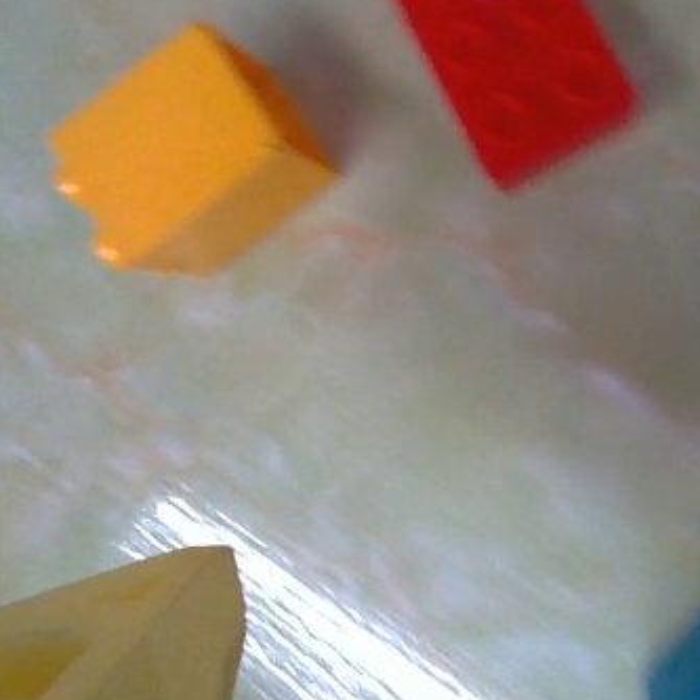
Which lateral direction should the end effector move to get clear of the orange-yellow lego at [190, 158]? Right
Determine if the red lego at [537, 85] sits right or left of the orange-yellow lego at [190, 158] in the picture. Right
would the gripper's fingertips end up short of the red lego at [537, 85] after going 20 centimeters forward? (Y/N) N
